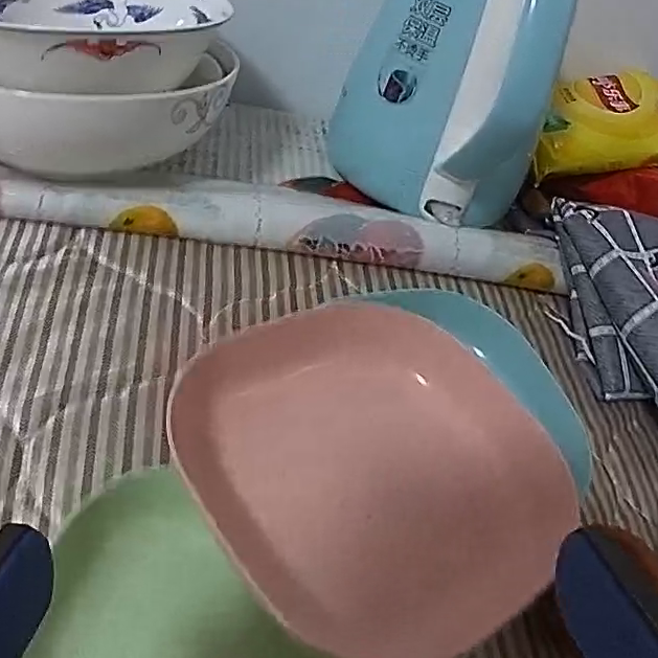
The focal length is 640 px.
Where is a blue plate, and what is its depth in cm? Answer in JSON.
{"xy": [517, 358], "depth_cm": 33.5}
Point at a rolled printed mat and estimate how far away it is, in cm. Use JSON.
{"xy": [109, 201], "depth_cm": 33.7}
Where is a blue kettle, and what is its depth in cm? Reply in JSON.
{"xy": [454, 75], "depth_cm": 35.4}
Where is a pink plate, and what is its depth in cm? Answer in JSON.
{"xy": [370, 473], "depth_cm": 24.8}
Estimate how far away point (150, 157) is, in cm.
34.3
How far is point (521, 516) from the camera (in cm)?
23.5
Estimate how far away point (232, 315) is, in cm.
33.5
